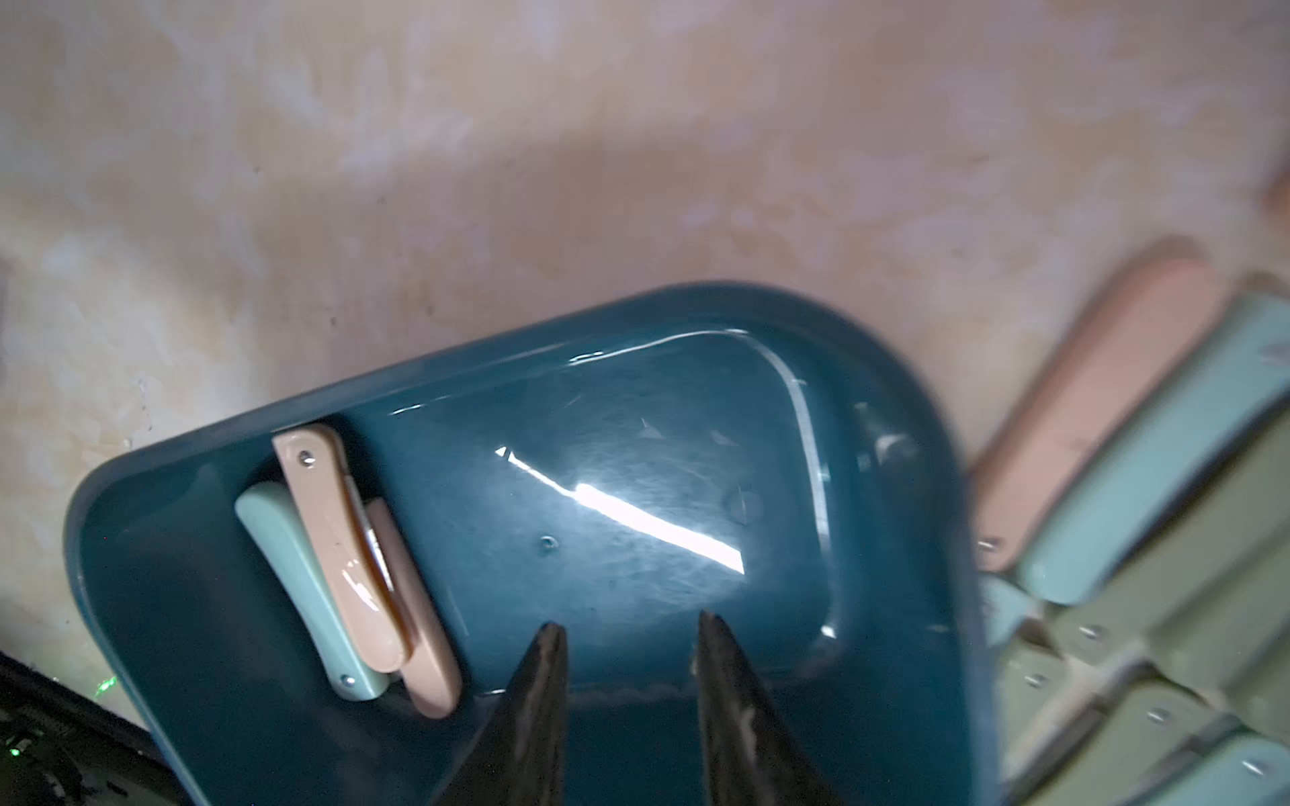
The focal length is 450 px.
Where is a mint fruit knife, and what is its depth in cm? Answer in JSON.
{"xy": [299, 579], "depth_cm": 17.5}
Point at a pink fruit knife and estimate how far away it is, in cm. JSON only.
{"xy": [335, 544], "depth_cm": 16.9}
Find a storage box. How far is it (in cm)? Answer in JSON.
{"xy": [614, 453], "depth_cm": 16.6}
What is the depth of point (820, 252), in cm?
13.8
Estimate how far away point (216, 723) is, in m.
0.16
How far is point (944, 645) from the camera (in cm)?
11.0
